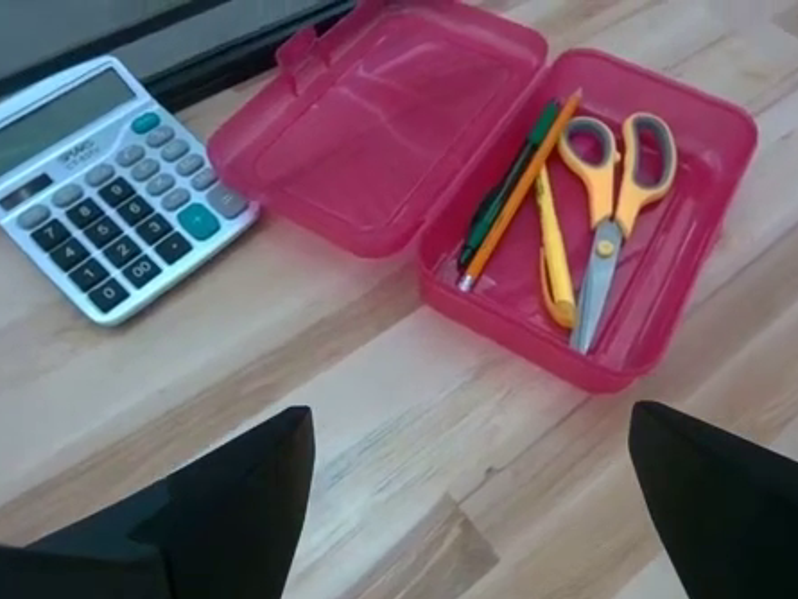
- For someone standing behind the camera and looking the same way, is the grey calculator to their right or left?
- Left
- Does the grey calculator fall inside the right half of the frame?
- No
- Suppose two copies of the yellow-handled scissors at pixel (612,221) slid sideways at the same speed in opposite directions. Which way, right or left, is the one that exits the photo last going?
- Left
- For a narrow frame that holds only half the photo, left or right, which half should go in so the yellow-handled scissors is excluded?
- Left
